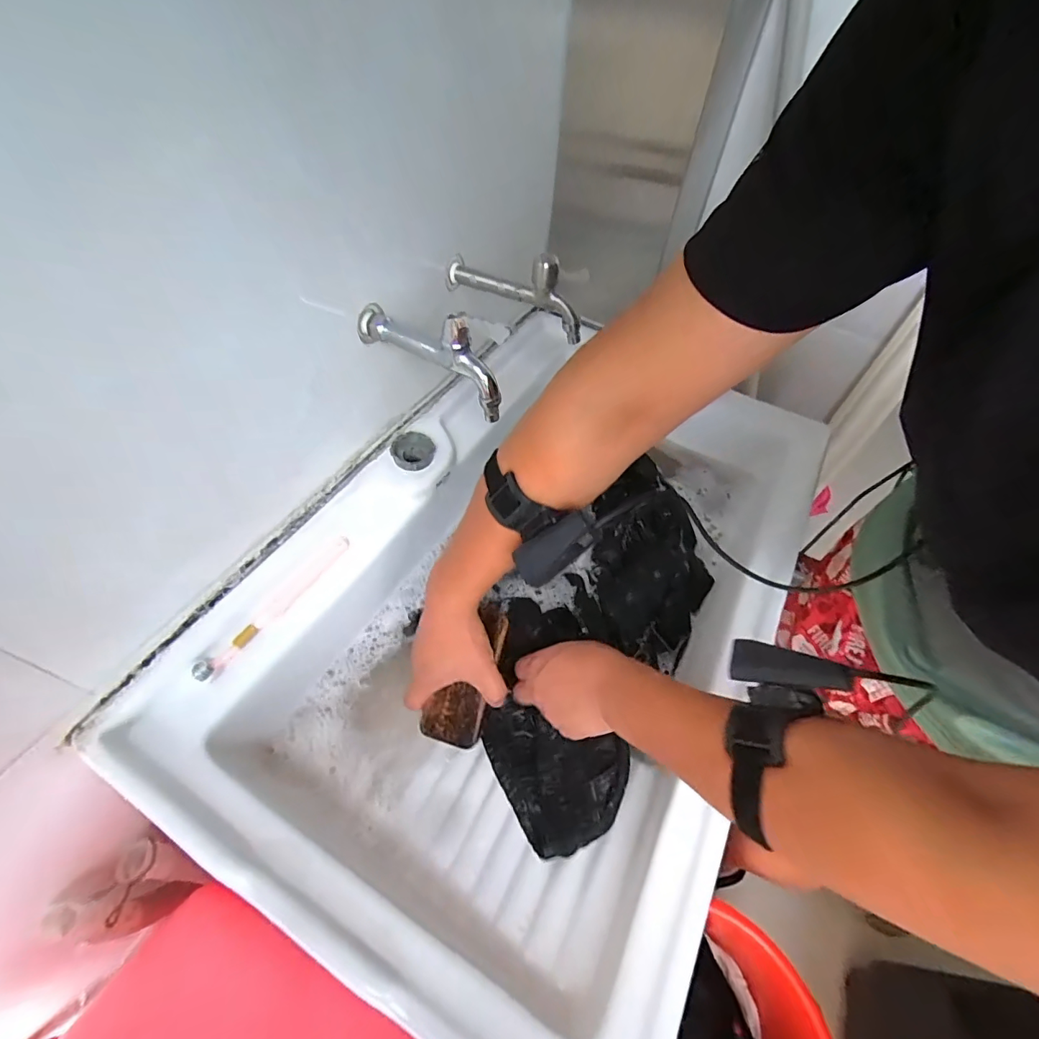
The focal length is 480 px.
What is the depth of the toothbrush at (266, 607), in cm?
48.1
